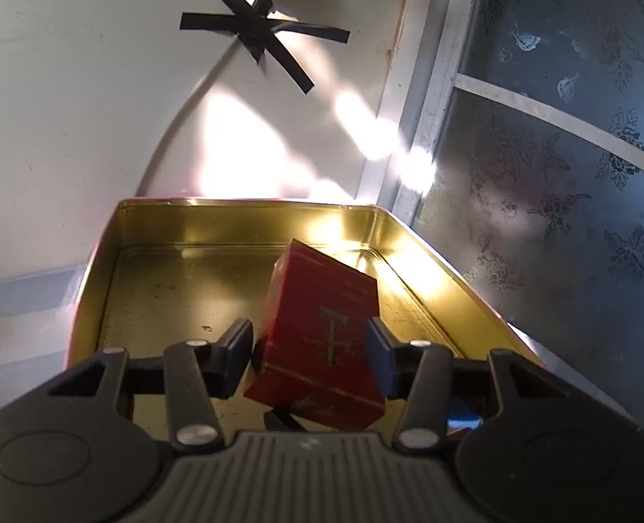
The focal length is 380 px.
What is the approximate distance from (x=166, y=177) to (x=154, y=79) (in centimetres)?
10.8

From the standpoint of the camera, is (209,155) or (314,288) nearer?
(314,288)

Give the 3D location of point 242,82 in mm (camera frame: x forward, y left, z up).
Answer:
(373, 86, 196)

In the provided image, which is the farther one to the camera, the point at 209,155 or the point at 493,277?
the point at 493,277

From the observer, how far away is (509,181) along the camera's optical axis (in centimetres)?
48.1

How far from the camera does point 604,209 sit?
38.5 centimetres

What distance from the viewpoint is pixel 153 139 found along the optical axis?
0.339m

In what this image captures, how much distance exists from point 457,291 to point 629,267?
0.938 feet

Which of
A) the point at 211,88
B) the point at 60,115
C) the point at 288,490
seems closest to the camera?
the point at 288,490

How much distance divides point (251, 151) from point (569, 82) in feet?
1.410

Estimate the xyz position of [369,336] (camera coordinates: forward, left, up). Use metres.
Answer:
(0.139, -0.018, -0.028)

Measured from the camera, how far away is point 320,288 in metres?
0.162

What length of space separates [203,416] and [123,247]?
347mm

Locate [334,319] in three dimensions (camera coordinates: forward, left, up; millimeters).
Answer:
(154, -5, -24)

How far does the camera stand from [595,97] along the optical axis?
35.4 cm

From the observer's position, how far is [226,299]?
340 millimetres

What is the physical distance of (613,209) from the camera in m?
0.377

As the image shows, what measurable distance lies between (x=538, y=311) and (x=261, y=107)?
18.66 inches

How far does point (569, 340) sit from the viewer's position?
457 millimetres

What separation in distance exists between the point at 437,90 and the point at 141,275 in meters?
0.478

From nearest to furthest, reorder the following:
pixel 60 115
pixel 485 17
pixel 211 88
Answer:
pixel 60 115 → pixel 211 88 → pixel 485 17

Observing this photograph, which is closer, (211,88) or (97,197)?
(97,197)

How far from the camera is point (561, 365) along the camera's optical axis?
34.4 cm
